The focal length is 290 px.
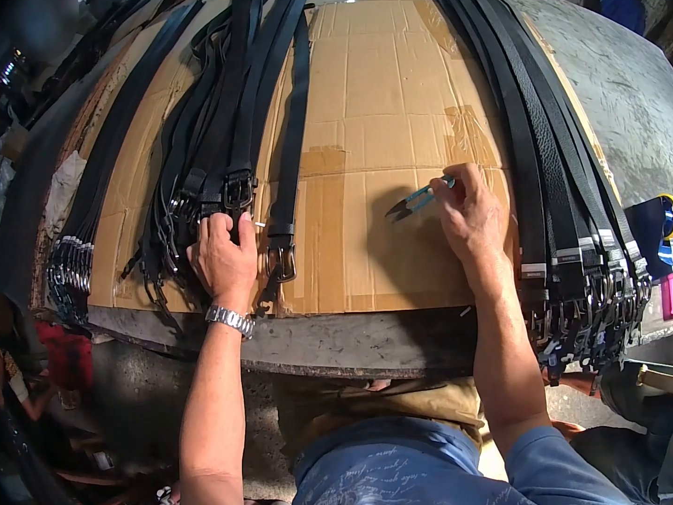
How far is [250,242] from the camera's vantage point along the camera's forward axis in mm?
388

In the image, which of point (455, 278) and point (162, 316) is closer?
point (455, 278)

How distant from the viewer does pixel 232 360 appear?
32.7 centimetres

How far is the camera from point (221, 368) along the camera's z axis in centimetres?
31.0

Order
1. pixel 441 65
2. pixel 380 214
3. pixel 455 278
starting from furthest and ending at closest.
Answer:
1. pixel 441 65
2. pixel 380 214
3. pixel 455 278

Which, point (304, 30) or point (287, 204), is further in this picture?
point (304, 30)

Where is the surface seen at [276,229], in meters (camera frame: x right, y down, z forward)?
(-0.085, -0.031, 0.400)

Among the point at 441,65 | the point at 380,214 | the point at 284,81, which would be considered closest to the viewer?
the point at 380,214

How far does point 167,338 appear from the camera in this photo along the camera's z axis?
1.386ft

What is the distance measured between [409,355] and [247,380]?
3.198 feet

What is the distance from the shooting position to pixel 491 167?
372 mm

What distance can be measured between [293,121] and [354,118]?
104mm

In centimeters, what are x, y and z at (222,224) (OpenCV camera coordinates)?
(-15.8, -3.8, 37.2)

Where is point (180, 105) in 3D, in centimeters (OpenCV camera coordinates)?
(-35.2, -31.3, 50.1)

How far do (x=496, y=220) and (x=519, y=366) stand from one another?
177 millimetres

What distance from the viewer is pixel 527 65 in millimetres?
379

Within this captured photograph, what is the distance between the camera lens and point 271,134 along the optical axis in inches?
18.48

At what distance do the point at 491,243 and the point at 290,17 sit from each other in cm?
72.5

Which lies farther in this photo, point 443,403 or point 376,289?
point 443,403

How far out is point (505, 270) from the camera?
0.940 feet

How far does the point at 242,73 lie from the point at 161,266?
0.419 meters

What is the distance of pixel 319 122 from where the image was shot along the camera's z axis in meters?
0.446

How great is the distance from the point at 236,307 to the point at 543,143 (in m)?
0.508
